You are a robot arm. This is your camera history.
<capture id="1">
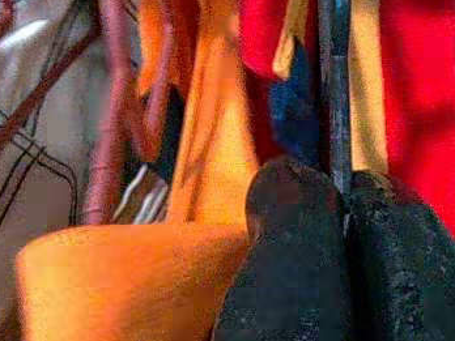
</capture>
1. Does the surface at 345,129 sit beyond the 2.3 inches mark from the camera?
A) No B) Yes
B
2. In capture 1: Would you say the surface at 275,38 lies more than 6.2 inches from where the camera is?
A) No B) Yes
A
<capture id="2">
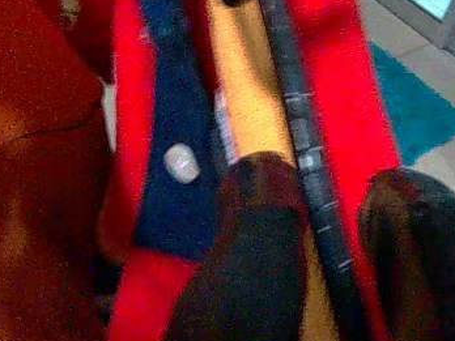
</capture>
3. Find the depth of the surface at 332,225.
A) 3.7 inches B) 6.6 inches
A
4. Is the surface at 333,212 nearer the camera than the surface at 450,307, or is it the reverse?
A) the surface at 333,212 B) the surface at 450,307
B
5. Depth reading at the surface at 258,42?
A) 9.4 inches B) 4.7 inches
B
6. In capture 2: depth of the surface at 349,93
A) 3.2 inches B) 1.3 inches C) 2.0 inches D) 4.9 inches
D
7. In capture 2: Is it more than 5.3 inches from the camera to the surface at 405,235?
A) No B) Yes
A
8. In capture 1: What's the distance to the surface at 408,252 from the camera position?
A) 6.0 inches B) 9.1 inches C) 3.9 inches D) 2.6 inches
D
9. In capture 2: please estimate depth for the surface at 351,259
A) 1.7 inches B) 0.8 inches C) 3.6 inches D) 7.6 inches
C
